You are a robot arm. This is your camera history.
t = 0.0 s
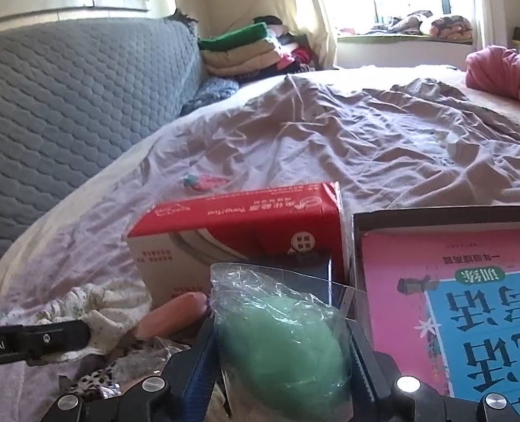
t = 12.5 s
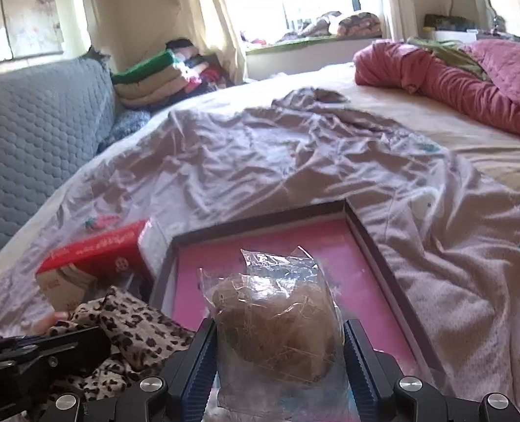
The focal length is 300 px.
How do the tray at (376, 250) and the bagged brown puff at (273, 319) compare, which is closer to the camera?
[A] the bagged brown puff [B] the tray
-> [A]
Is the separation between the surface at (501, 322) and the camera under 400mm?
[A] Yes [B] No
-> [A]
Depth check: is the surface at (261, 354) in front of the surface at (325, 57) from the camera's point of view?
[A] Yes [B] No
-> [A]
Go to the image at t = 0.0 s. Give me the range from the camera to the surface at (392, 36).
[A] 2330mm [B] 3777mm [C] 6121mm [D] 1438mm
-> [A]
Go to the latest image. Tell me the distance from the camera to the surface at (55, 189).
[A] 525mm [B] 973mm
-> [B]
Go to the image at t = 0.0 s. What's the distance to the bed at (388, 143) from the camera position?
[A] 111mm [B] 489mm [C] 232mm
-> [B]
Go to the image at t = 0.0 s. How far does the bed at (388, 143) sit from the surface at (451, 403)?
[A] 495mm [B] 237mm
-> [A]
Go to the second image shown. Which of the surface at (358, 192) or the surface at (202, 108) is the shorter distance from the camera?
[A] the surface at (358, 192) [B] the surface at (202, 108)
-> [A]
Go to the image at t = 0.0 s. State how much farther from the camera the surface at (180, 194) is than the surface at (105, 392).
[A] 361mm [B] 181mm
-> [A]
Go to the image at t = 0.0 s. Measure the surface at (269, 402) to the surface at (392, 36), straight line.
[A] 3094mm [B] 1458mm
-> [A]
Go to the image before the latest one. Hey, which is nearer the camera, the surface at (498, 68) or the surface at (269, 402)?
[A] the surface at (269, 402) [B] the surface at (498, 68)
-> [A]
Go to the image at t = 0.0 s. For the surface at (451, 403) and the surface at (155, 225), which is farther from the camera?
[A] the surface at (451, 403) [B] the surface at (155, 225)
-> [B]
